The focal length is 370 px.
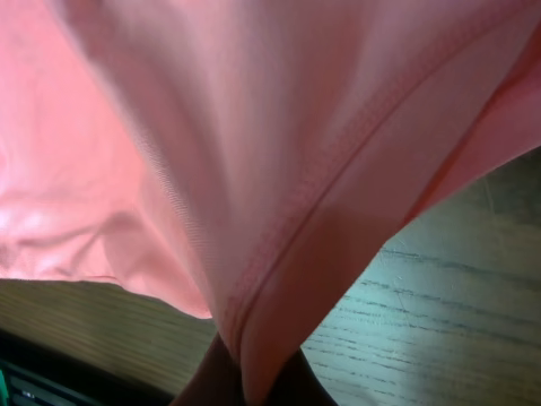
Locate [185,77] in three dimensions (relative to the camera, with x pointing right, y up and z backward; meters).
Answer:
(-0.041, 0.060, -0.175)

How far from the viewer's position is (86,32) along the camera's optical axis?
0.18 m

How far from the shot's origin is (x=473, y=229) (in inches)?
6.02

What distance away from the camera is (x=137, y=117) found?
7.26 inches

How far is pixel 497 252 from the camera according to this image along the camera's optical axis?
5.99 inches

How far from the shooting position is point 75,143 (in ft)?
0.71

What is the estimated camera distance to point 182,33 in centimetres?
17.0

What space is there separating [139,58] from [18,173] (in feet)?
0.45

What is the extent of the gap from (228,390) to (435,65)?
13.0cm

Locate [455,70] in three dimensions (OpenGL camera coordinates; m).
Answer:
(0.067, 0.048, -0.134)

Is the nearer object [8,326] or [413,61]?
[413,61]

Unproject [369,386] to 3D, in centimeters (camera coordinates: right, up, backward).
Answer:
(5.2, -9.6, -19.3)

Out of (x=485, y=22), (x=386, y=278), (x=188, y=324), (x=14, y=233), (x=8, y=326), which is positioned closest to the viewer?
(x=485, y=22)

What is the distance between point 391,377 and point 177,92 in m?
0.18

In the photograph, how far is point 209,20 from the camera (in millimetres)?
162

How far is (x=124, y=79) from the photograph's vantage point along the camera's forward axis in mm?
185

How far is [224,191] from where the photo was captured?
174 mm

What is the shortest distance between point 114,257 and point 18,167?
96mm

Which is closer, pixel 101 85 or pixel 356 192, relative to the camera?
pixel 356 192

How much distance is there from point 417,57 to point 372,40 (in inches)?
0.71

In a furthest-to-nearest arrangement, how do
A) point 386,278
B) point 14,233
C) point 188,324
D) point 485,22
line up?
point 14,233
point 188,324
point 386,278
point 485,22

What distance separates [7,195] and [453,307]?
0.948 feet

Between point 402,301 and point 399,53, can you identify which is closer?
point 399,53
